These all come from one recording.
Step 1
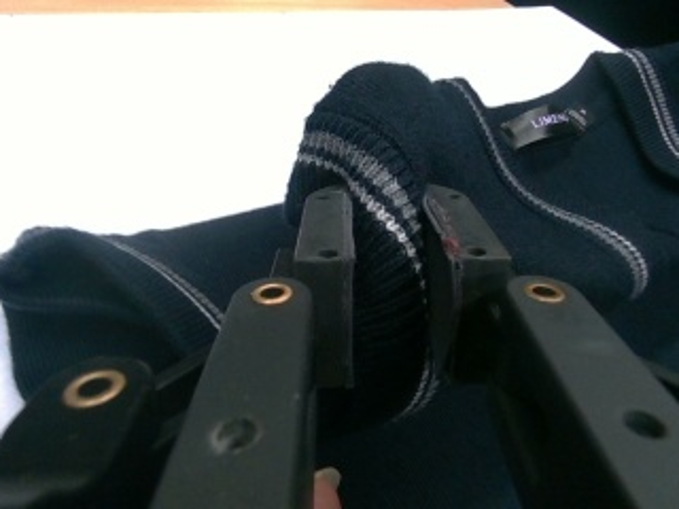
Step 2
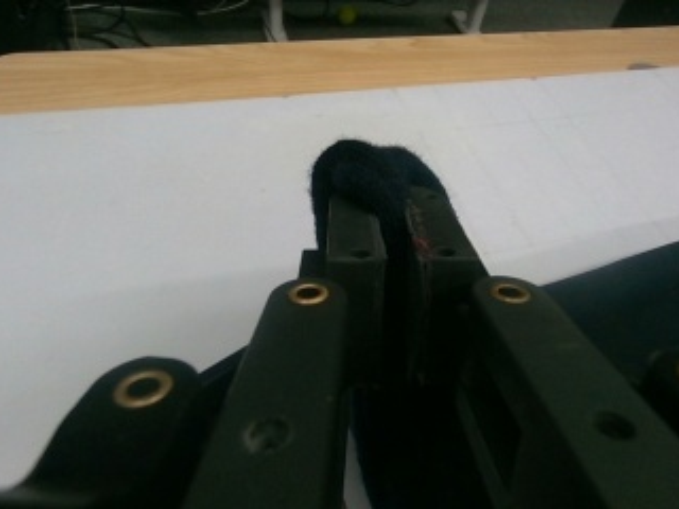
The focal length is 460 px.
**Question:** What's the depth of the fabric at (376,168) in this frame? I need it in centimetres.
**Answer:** 10.1 cm

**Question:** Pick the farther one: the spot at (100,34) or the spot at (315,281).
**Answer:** the spot at (100,34)

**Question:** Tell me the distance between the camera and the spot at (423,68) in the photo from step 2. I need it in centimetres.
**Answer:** 38.6 cm

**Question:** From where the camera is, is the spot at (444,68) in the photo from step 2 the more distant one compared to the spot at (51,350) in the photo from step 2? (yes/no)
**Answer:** yes

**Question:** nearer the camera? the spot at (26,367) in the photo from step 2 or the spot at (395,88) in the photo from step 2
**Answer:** the spot at (26,367) in the photo from step 2

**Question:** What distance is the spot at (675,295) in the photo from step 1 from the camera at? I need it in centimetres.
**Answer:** 22.6 cm

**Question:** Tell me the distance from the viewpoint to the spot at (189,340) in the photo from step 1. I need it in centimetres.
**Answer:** 13.8 cm

